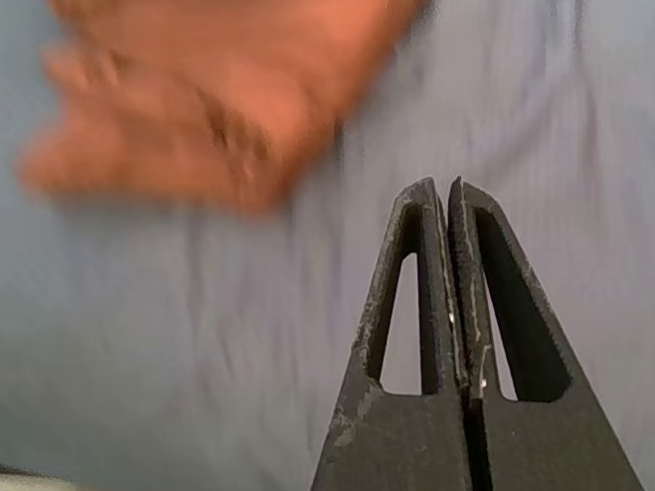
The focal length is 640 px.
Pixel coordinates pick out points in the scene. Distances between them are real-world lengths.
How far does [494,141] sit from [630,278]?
0.104 metres

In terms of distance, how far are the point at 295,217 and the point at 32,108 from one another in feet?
0.581

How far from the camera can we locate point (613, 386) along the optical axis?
284 mm

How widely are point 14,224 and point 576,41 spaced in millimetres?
336

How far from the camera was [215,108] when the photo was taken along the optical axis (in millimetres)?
339

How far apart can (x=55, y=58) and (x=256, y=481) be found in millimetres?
279

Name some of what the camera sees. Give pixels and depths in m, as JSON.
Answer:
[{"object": "shorts", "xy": [217, 32], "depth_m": 0.364}]

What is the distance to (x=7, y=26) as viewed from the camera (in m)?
0.423

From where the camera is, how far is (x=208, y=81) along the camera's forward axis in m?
0.353

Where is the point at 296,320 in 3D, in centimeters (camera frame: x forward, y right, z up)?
(30.9, -1.4, -3.6)

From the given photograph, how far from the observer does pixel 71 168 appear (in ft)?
1.111

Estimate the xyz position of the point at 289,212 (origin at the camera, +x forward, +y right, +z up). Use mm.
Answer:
(335, -19, 18)

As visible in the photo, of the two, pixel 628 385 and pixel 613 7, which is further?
pixel 613 7

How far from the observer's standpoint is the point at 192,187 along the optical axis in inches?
12.89

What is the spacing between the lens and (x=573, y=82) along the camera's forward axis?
0.363 m

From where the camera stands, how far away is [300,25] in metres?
0.341
